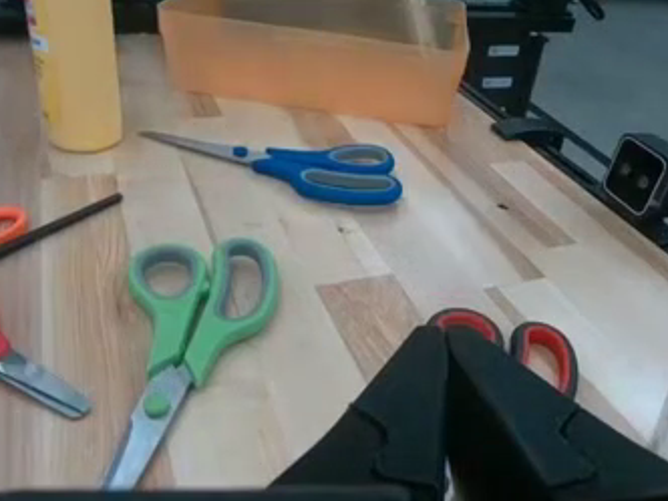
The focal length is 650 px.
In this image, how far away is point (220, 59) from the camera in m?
0.529

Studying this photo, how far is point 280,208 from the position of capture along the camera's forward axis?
0.419m

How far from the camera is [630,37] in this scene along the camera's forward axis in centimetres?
381.1

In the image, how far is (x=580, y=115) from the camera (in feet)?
8.859

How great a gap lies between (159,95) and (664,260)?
41.0 cm

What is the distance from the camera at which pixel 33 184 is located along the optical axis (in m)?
0.420

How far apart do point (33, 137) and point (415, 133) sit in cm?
28.3

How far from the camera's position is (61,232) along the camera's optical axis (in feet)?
1.240

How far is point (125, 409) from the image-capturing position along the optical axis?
0.277 meters

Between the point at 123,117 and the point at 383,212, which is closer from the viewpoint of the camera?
the point at 383,212

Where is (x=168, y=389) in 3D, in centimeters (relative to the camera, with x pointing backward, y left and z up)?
(-28.1, 6.9, -5.8)

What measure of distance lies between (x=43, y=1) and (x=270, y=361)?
26.6cm

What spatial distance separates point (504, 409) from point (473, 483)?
1.5cm

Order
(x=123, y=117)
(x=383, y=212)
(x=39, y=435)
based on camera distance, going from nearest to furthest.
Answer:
(x=39, y=435) < (x=383, y=212) < (x=123, y=117)

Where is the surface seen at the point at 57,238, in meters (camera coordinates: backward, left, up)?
(-0.374, 0.152, 0.007)

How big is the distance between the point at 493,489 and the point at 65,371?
25.9 centimetres

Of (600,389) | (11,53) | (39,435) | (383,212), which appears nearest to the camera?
(39,435)

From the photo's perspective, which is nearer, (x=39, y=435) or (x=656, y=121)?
(x=39, y=435)

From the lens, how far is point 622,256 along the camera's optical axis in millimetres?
402

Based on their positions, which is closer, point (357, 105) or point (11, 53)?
point (357, 105)

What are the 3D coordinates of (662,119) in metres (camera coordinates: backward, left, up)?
(-2.729, -1.445, 0.574)

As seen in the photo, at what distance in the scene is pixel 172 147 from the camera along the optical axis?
477 millimetres

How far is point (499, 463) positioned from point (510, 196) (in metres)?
0.406
